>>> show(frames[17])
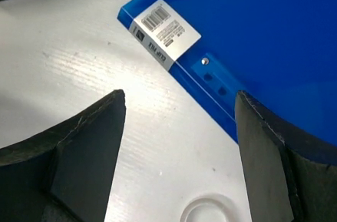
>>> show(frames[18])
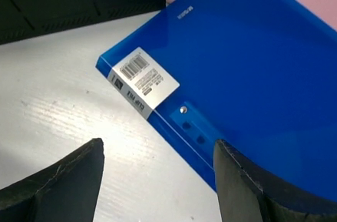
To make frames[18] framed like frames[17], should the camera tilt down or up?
down
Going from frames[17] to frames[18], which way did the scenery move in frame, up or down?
down
